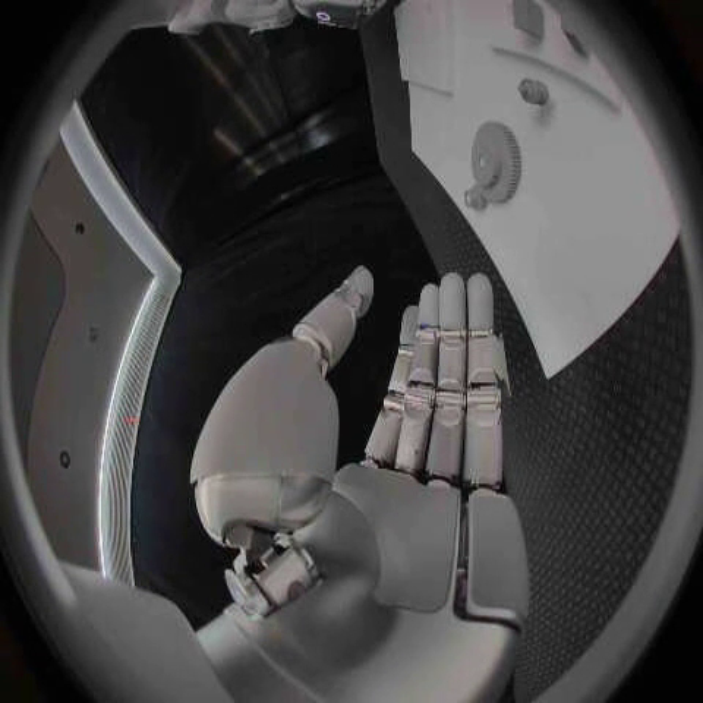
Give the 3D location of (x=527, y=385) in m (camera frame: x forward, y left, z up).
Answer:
(0.162, -0.184, -0.029)

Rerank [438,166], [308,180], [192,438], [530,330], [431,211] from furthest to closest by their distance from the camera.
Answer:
1. [308,180]
2. [192,438]
3. [431,211]
4. [438,166]
5. [530,330]

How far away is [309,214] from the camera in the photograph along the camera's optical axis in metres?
1.12

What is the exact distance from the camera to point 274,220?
4.005 feet

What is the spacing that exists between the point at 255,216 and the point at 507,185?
157.6 cm

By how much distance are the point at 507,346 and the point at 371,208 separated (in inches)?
40.61

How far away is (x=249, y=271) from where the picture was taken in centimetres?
109.0

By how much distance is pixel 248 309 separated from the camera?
0.97 m

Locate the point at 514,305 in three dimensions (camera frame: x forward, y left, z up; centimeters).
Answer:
(16.5, -16.6, 3.9)

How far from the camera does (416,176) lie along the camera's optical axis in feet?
1.05

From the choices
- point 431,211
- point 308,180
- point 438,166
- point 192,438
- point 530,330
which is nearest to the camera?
point 530,330

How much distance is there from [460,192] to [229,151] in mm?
1301

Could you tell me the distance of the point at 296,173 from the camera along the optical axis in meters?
1.06

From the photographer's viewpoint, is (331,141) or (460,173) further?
(331,141)

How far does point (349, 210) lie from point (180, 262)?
1.60 metres

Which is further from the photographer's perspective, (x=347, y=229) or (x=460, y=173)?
(x=347, y=229)

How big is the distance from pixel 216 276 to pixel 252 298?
531mm

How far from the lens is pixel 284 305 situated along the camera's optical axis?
0.91 metres

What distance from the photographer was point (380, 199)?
1015 mm

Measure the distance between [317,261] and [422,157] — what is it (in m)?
0.76

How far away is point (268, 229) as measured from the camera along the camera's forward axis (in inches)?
47.21

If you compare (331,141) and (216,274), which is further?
(216,274)

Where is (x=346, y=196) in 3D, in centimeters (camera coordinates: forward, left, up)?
(109.3, 4.6, 76.6)
